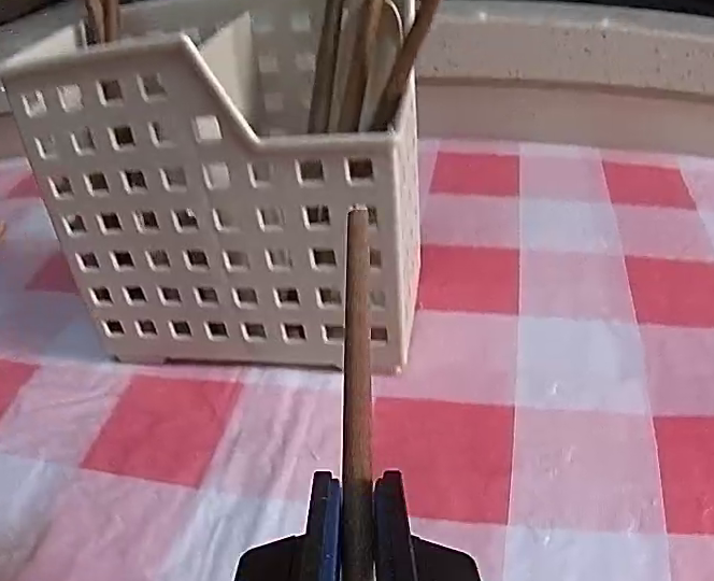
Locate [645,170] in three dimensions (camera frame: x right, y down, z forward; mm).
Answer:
(195, -83, 416)

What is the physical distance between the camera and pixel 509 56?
0.405m

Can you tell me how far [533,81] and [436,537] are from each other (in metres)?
0.321

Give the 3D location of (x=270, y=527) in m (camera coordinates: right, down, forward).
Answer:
(-0.030, 0.082, 0.220)

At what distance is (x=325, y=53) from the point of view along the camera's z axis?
25.5cm

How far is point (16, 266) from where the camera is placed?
0.389 meters

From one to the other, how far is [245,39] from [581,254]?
0.202 m

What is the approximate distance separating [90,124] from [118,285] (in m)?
0.075

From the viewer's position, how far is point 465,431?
250 mm

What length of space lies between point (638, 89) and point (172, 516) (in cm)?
38.2

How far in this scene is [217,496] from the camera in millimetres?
233

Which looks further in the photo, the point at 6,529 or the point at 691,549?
the point at 6,529

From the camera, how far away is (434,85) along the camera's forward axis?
17.33 inches

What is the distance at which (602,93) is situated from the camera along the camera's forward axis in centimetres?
41.5

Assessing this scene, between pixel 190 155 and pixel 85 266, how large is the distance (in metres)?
0.080

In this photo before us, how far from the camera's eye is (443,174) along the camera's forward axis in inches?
16.73

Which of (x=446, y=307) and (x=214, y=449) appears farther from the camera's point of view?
(x=446, y=307)

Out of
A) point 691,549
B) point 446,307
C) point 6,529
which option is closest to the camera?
point 691,549

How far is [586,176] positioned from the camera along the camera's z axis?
41.3 centimetres

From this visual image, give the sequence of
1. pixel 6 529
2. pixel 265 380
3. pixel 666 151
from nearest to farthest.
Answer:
1. pixel 6 529
2. pixel 265 380
3. pixel 666 151

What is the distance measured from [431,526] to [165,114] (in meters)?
0.168

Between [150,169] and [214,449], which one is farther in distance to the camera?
[214,449]

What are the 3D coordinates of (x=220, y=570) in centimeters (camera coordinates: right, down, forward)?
(-4.6, 9.4, 20.7)
